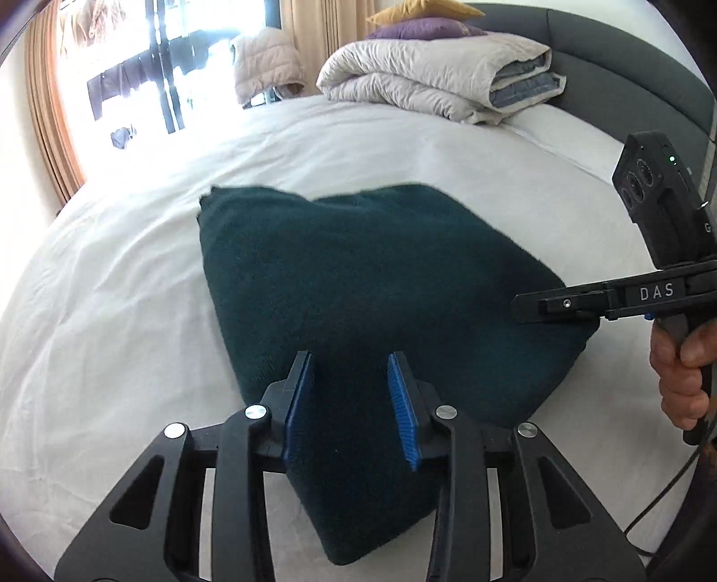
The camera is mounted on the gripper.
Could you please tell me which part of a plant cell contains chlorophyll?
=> The chloroplasts.
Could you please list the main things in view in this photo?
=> A bed with a white sheet, a dark green cloth item, a folded duvet, cushions, curtains, hanging laundry and a hand holding a gripper device are in view.
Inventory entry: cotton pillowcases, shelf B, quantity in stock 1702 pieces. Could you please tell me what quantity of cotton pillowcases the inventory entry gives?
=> The entry gives 1702 pieces of cotton pillowcases in stock.
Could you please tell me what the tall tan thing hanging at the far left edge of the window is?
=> It is a curtain.
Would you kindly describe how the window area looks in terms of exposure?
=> Very bright and overexposed.
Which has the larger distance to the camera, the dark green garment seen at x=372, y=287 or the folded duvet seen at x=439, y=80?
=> the folded duvet
